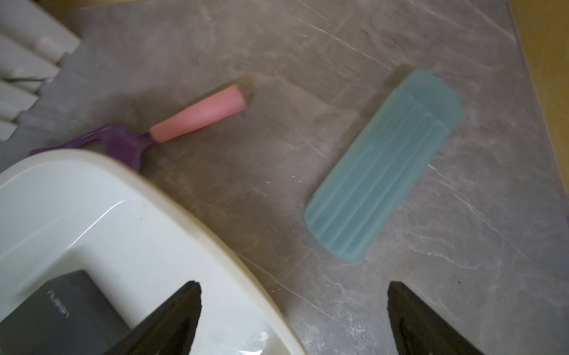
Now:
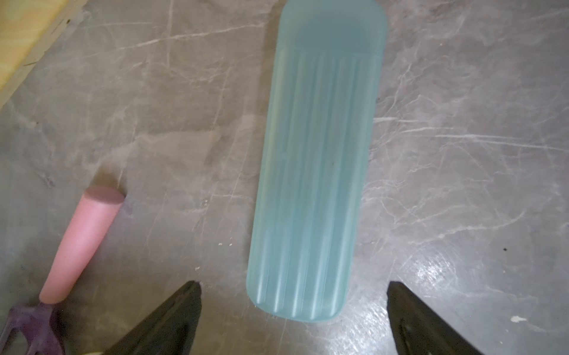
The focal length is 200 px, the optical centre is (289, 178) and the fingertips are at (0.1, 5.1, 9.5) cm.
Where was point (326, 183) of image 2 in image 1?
[383, 181]
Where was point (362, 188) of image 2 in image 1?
[401, 198]
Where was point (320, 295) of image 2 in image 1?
[347, 245]
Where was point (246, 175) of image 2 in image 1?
[334, 145]
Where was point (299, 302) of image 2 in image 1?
[333, 241]
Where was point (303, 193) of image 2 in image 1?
[366, 178]
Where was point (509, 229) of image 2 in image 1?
[466, 271]
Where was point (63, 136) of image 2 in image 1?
[226, 40]
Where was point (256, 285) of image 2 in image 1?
[312, 214]
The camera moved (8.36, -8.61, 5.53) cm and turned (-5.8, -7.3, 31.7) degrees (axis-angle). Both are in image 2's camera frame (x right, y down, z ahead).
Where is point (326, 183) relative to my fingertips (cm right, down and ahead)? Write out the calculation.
Same point in image 1: (383, 181)
Lens distortion: small
Without the rotation = (383, 181) rotated by (5.8, 7.3, -31.7) degrees = (397, 100)
Parallax in y = 100 - 183 = -83 px
Pixels from centre = 100 - 178 = -78 px
Depth = (focal length * move down - pixels from centre * move ahead) / parallax = (200 * (-8.61) - (-78) * 5.53) / (-83) = (-1722 - (-431.34)) / (-83) = -1290.66 / (-83) = 15.6 cm
Right of the camera = (x - centre x) * depth / focal length = (326 - 289) * 15.6 / 200 = 2.9 cm
Down from the camera = (y - centre y) * depth / focal length = (183 - 178) * 15.6 / 200 = 0.4 cm
From the fingertips = (right, down, depth) - fingertips = (2.9, 0.4, 15.6) - (0.1, 5.1, 9.5) = (2.8, -4.7, 6.1) cm
Between the fingers? no
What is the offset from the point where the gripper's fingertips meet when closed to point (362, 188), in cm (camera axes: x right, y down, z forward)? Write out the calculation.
Same point in image 1: (401, 198)
Lens distortion: small
Without the rotation = (401, 198) rotated by (5.8, 7.3, -31.7) degrees = (425, 104)
Parallax in y = 104 - 188 = -84 px
Pixels from centre = 104 - 178 = -74 px
Depth = (focal length * move down - pixels from centre * move ahead) / parallax = (200 * (-8.61) - (-74) * 5.53) / (-84) = (-1722 - (-409.22)) / (-84) = -1312.78 / (-84) = 15.6 cm
Right of the camera = (x - centre x) * depth / focal length = (362 - 289) * 15.6 / 200 = 5.7 cm
Down from the camera = (y - centre y) * depth / focal length = (188 - 178) * 15.6 / 200 = 0.8 cm
From the fingertips = (right, down, depth) - fingertips = (5.7, 0.8, 15.6) - (0.1, 5.1, 9.5) = (5.6, -4.3, 6.1) cm
Between the fingers? no
